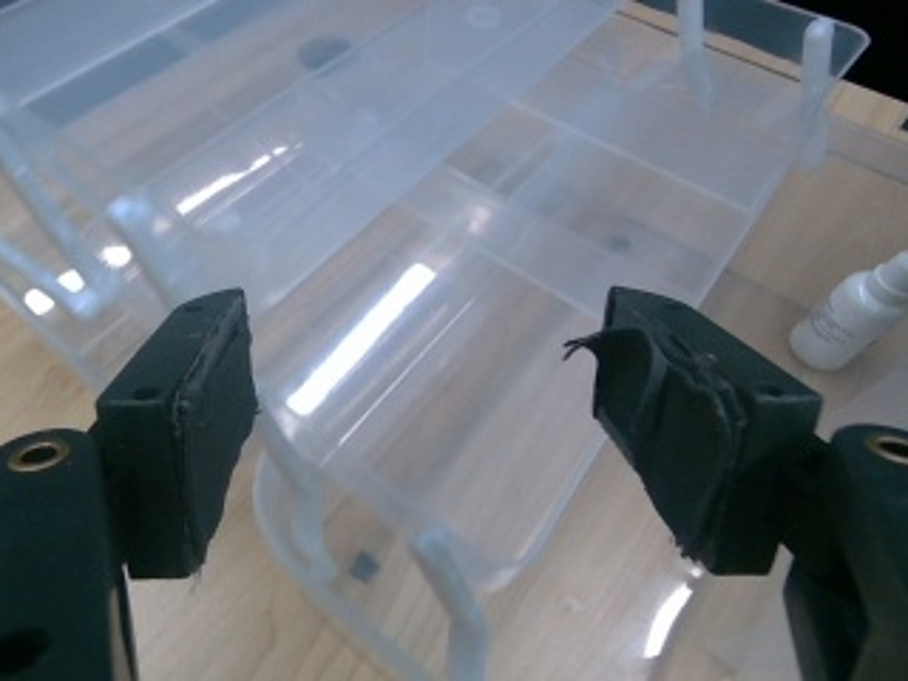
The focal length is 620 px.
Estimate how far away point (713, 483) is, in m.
0.076
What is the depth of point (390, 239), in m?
0.379
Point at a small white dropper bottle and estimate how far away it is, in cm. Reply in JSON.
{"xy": [866, 305], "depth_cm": 29.7}
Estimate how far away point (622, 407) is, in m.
0.097
